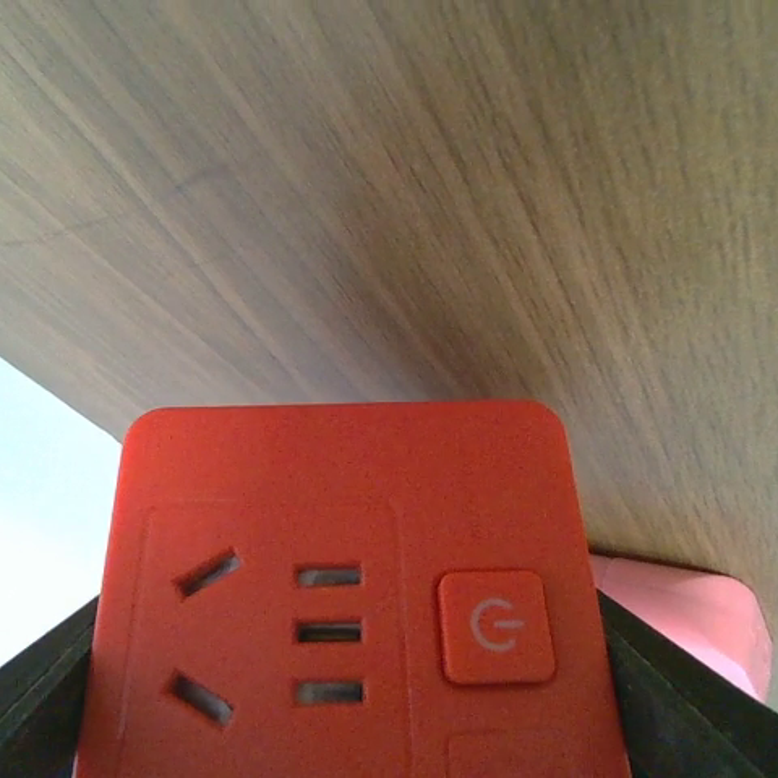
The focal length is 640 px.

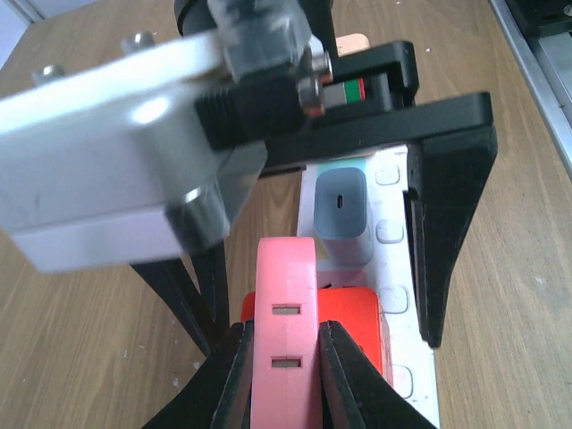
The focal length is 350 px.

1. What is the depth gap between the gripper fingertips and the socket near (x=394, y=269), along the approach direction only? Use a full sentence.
The gripper's remaining advance to be level with the socket near (x=394, y=269) is 9.7 cm.
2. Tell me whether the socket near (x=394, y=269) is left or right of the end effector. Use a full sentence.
To line up with the socket near (x=394, y=269), the gripper must shift right.
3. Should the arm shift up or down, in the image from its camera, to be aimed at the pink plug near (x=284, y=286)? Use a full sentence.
Aiming the end effector at the pink plug near (x=284, y=286) requires, in the camera image, a move up.
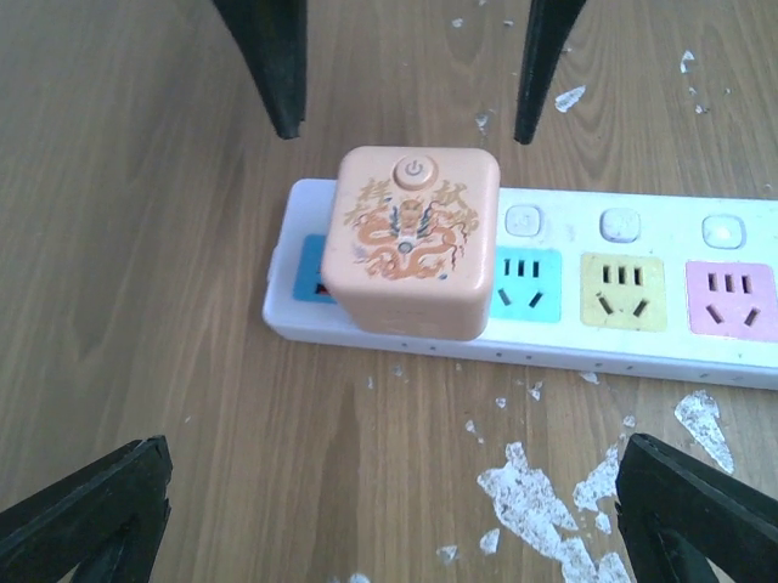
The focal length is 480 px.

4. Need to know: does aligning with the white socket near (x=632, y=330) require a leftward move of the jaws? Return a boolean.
False
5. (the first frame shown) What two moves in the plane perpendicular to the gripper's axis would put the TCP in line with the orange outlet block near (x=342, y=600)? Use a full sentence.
To point right at the orange outlet block near (x=342, y=600), I need to shift 0.1 cm to the left and 2.1 cm up.
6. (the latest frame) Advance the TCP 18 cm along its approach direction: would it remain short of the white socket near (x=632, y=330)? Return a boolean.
False
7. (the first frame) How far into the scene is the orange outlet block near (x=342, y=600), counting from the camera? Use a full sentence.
Measured from the camera, the orange outlet block near (x=342, y=600) is 7.0 cm away.
